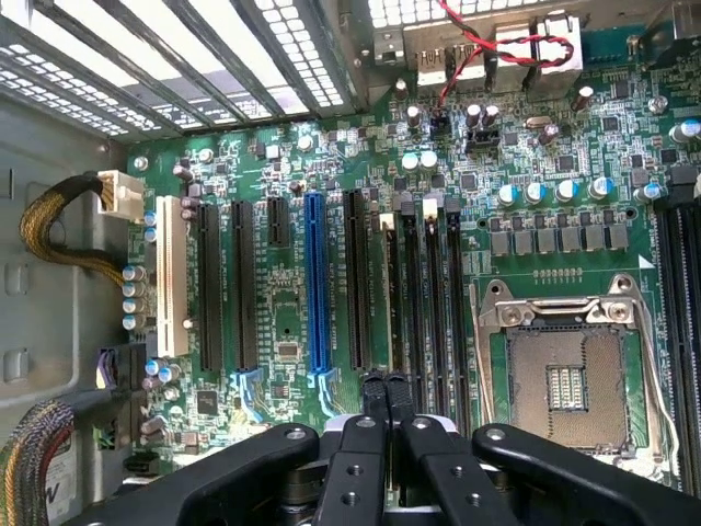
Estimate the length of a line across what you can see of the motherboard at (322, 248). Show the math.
Real span ≈ 27.4 cm
Endpoints: (129, 243), (660, 258)
Span in the image = √((660 − 129)² + (258 − 243)²) = 531 px
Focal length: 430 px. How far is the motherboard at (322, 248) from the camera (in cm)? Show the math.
Depth = focal length × real span ÷ span in the image = 430 × 27.4 ÷ 531 = 22.2 cm
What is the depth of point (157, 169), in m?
0.248
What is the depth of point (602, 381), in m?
0.193
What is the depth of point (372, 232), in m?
0.220
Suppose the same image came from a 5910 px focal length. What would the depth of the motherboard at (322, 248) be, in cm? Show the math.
Depth = focal length × real span ÷ span in the image = 5910 × 27.4 ÷ 531 = 305.0 cm
